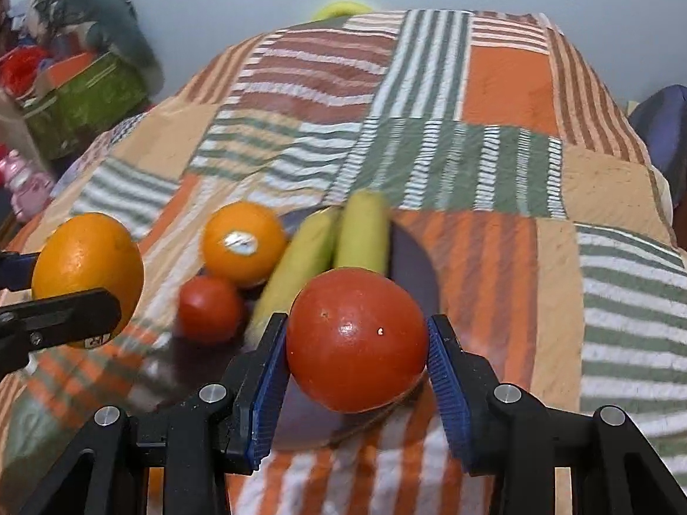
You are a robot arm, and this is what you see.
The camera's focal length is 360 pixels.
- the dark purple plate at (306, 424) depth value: 7 inches
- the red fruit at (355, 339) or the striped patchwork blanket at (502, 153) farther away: The striped patchwork blanket
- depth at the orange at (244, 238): 9 inches
